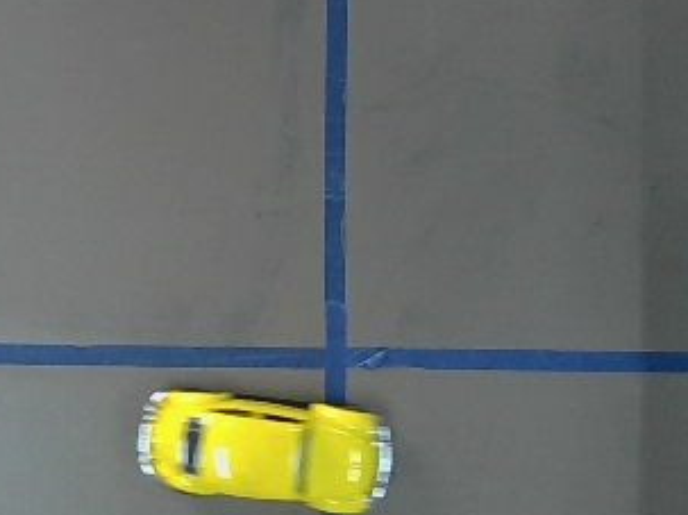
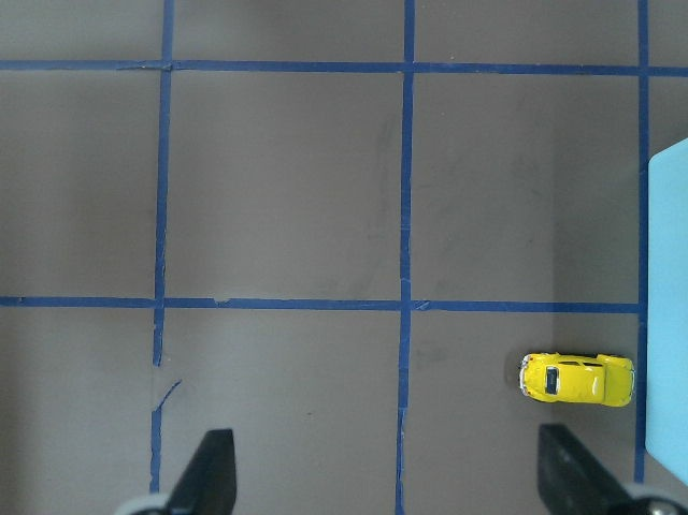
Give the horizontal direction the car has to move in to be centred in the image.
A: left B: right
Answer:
A: left
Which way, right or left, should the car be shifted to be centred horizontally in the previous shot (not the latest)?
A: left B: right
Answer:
B: right
